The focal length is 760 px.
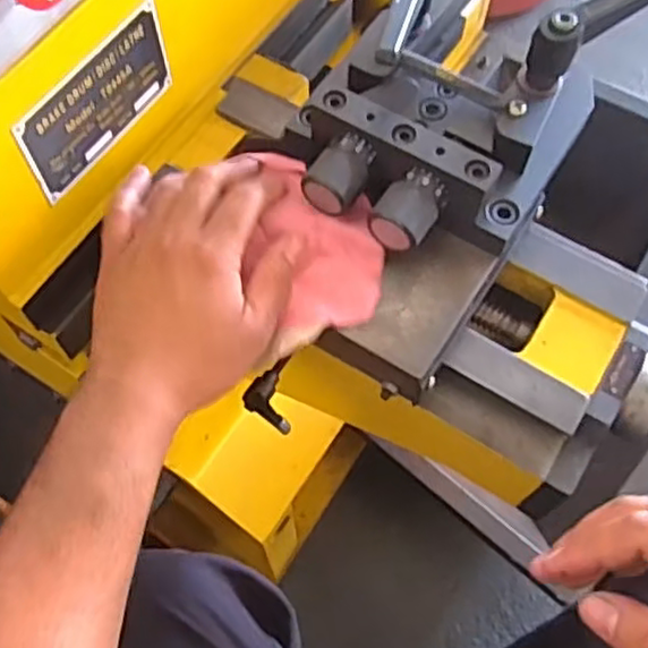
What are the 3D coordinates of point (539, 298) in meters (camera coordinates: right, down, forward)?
(0.131, -0.016, 0.471)

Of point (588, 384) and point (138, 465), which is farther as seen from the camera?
point (588, 384)

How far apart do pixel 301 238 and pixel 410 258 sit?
69 mm

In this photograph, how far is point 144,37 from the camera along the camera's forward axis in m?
0.45

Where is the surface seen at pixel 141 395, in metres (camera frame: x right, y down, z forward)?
(-0.091, 0.035, 0.371)

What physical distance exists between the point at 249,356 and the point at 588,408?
18.9 cm

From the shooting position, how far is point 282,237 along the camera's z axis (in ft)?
1.38

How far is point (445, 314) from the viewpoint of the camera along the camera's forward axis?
42.6 cm

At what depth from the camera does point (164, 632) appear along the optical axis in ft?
1.65

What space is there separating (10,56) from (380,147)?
198mm

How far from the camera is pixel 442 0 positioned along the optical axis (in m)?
0.47

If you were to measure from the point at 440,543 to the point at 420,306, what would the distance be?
0.67m

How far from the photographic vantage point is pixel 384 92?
445mm

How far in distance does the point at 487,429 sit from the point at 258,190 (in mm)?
185

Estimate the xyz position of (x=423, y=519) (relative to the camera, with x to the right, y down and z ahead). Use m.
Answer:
(0.130, 0.260, 1.028)

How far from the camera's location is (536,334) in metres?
0.45

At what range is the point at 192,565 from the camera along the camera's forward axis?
0.58m

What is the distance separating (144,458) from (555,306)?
0.25 meters

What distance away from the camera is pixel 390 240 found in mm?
413
